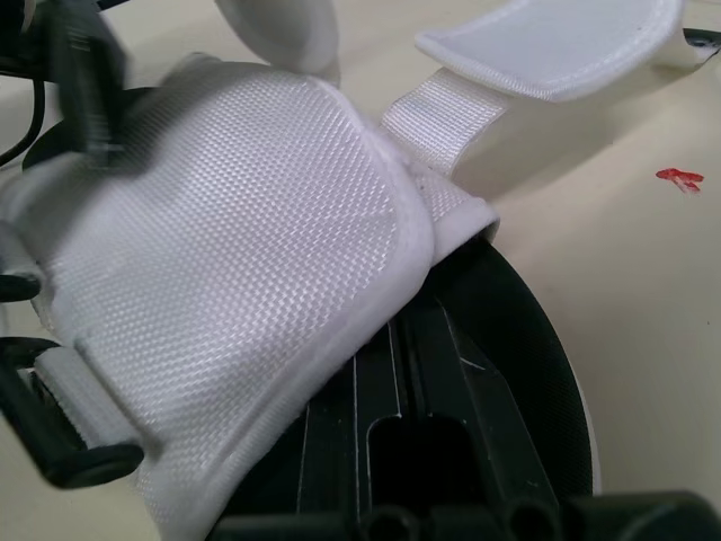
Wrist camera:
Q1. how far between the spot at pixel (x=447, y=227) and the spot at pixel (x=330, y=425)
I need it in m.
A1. Straight line: 0.050 m.

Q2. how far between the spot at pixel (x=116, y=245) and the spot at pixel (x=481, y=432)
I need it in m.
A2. Straight line: 0.081 m.

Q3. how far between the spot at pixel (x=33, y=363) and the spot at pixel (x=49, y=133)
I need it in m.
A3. Straight line: 0.063 m.

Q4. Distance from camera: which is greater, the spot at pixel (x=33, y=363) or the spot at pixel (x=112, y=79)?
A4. The spot at pixel (x=112, y=79) is farther.

